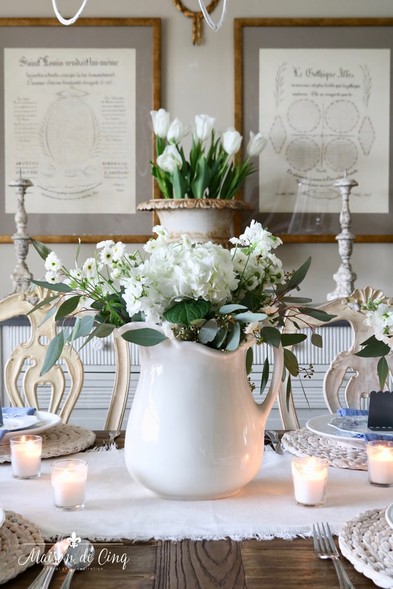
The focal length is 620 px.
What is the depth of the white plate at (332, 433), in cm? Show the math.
Endpoints: (307, 421), (365, 448)
Physical size ≈ 11.2 cm
Size in pixels = √((365 − 307)² + (448 − 421)²) = 64 px
Depth = focal length × physical size ÷ size in pixels = 620 × 11.2 ÷ 64 = 108.5 cm
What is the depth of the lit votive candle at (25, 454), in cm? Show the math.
Endpoints: (25, 434), (25, 479)
Physical size ≈ 6.7 cm
Size in pixels = 479 − 434 = 45 px
Depth = focal length × physical size ÷ size in pixels = 620 × 6.7 ÷ 45 = 92.3 cm
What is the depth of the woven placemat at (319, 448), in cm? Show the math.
Endpoints: (281, 437), (367, 462)
Physical size ≈ 15.2 cm
Size in pixels = √((367 − 281)² + (462 − 437)²) = 90 px
Depth = focal length × physical size ÷ size in pixels = 620 × 15.2 ÷ 90 = 104.7 cm
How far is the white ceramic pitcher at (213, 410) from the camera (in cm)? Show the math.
Endpoints: (199, 343), (199, 500)
Physical size ≈ 21.0 cm
Size in pixels = 500 − 343 = 157 px
Depth = focal length × physical size ÷ size in pixels = 620 × 21.0 ÷ 157 = 82.9 cm
